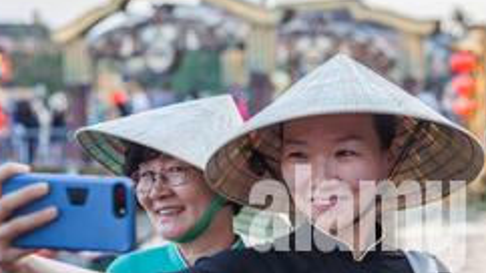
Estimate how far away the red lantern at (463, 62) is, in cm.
1248.8
